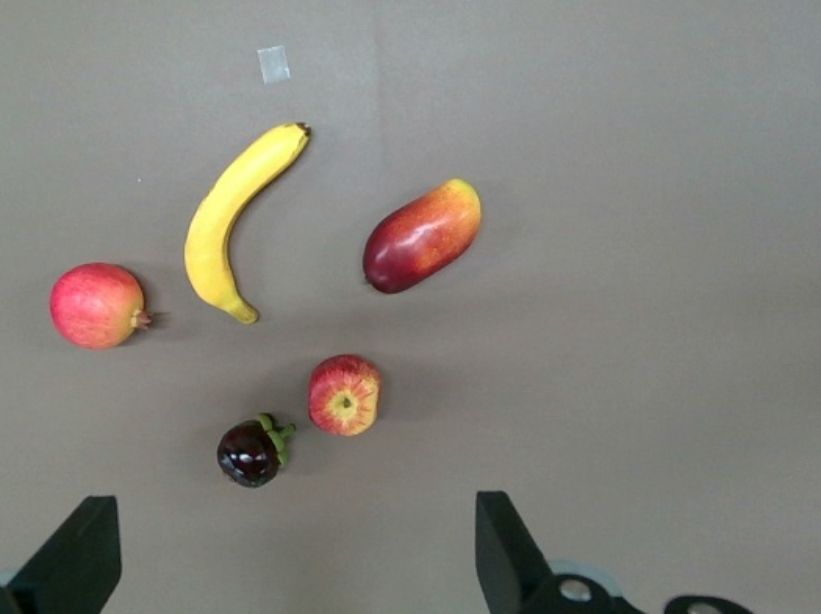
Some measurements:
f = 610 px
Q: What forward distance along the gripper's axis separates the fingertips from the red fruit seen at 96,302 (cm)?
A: 35.4 cm.
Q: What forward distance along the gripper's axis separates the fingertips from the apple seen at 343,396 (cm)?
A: 35.8 cm.
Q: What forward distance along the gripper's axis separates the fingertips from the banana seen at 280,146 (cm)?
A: 37.1 cm.
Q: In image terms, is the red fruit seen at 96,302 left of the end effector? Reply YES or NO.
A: YES.
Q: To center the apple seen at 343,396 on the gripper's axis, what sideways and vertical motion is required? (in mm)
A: Right by 13 mm, down by 72 mm.
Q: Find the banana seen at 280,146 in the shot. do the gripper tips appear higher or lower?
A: Lower.
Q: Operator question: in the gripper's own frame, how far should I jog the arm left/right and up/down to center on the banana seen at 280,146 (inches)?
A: Left by 1.6 in, up by 5.7 in.
